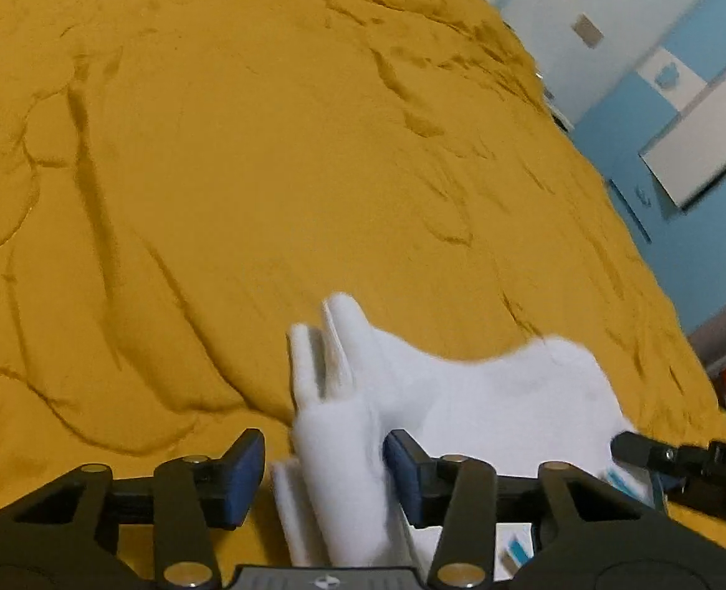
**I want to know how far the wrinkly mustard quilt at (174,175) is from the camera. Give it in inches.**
8.3 in.

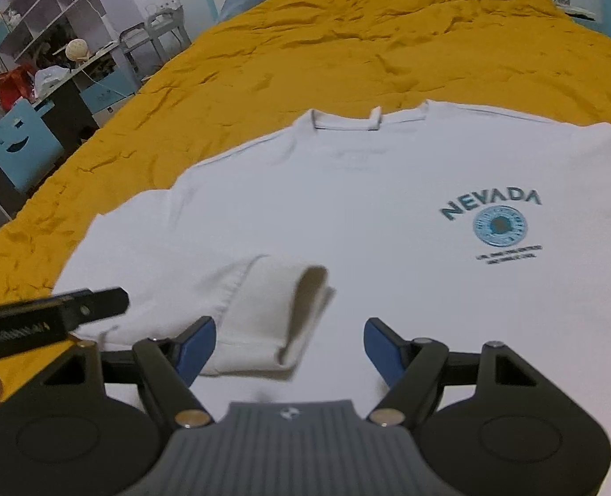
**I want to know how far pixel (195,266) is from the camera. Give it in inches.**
11.2 in.

